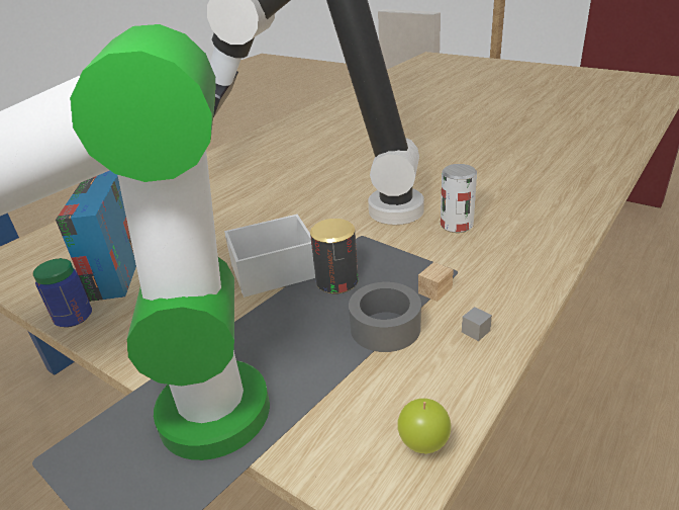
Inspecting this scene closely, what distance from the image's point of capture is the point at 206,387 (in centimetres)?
63.5

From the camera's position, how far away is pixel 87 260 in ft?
3.00

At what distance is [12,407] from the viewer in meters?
2.02

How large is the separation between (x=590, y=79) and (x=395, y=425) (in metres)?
1.64

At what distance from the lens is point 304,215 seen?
116.6cm

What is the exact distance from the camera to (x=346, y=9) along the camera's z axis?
0.92 metres

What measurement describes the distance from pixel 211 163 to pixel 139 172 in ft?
3.29

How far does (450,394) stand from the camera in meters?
0.72

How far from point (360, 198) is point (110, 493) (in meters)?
0.77

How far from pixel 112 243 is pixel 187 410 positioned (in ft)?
1.30

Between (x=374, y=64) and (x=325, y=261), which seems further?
(x=374, y=64)

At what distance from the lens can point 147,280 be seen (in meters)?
0.56

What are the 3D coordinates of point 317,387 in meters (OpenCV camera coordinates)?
(-0.029, 0.182, 0.746)

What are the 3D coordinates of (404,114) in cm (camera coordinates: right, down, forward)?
(20.2, -43.3, 166.4)

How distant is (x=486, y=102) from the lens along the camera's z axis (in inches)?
67.31

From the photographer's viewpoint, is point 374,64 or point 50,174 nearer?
point 50,174

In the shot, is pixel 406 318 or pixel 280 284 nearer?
pixel 406 318
